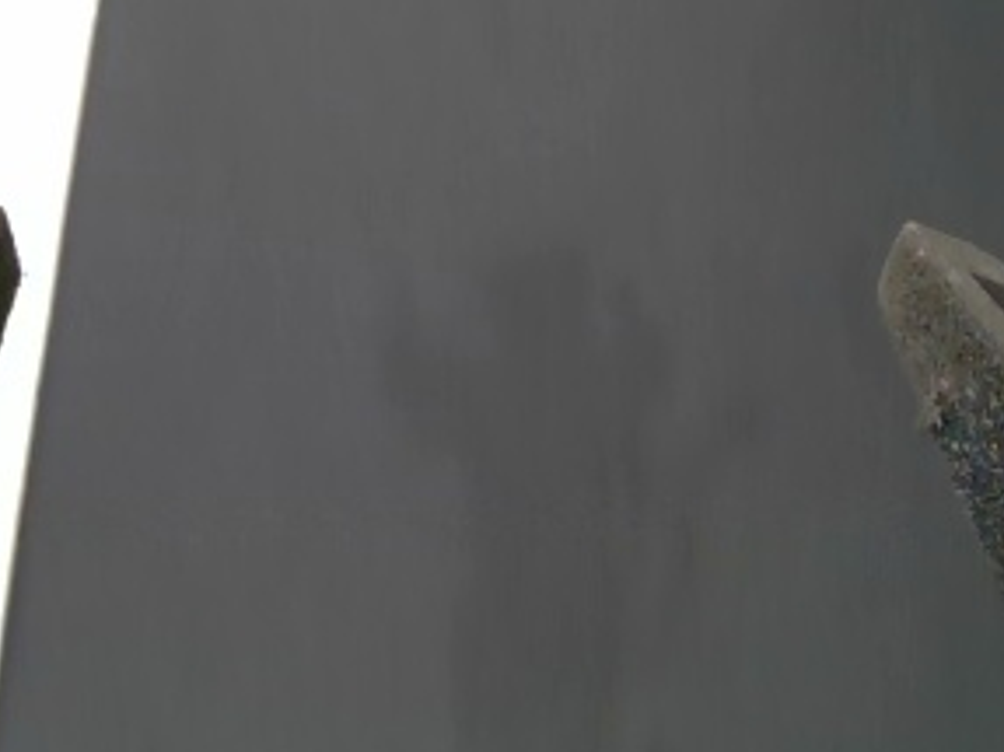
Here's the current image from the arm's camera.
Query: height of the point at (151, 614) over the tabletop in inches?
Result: 0.0 in
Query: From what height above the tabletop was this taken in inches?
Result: 20.0 in
